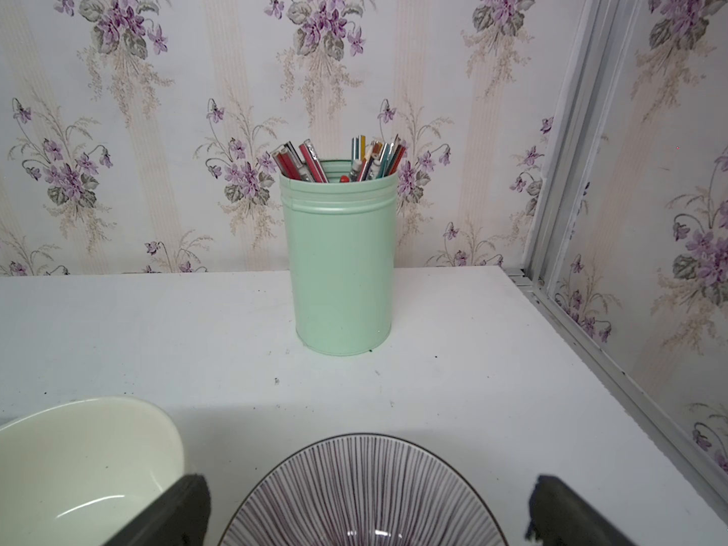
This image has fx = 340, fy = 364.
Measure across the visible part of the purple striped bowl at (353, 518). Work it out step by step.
Actual size ≈ 10.8 cm
Edges: (232, 518), (494, 518)
Apparent size = 494 - 232 = 262 px
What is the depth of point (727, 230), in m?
0.291
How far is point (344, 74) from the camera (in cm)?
41.6
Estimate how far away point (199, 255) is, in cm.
50.5
